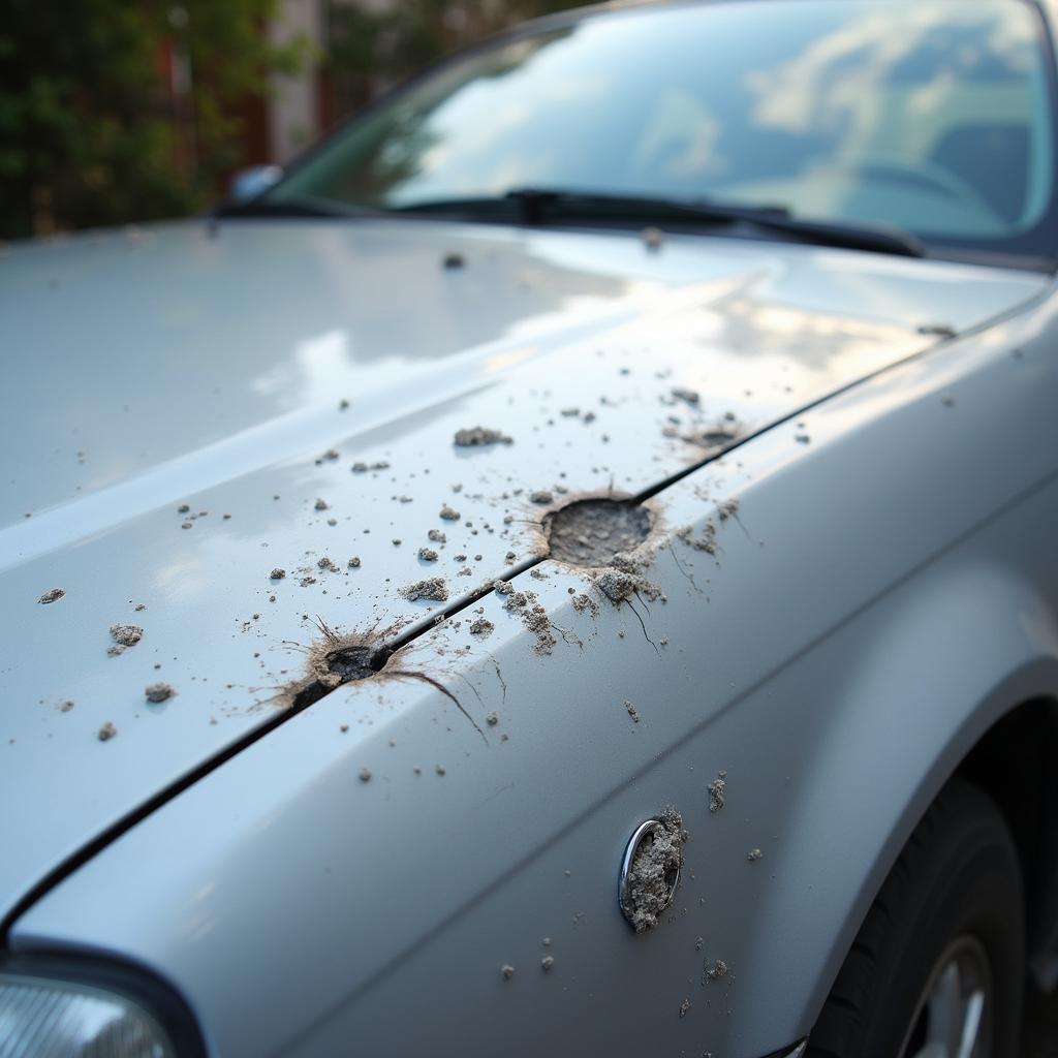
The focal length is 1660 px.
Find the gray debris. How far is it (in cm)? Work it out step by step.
Position in the image: (655, 872)
Endpoints: (635, 931), (675, 809)
Span in the image = √((675 - 635)² + (931 - 809)²) = 128 px
Real span ≈ 8.3 cm
Depth = focal length · real span / span in the image = 1660 · 8.3 / 128 = 107.6 cm
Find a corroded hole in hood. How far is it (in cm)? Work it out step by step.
Position in the image: (596, 530)
Endpoints: (547, 539), (653, 520)
Span in the image = √((653 - 547)² + (539 - 520)²) = 108 px
Real span ≈ 7.8 cm
Depth = focal length · real span / span in the image = 1660 · 7.8 / 108 = 119.9 cm
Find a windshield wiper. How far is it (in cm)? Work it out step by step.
Position in the image: (672, 209)
Endpoints: (397, 209), (922, 247)
Span in the image = √((922 - 397)² + (247 - 209)²) = 526 px
Real span ≈ 60.9 cm
Depth = focal length · real span / span in the image = 1660 · 60.9 / 526 = 192.2 cm
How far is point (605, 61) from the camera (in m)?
2.183
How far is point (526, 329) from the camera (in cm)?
148.1
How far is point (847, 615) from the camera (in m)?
1.231
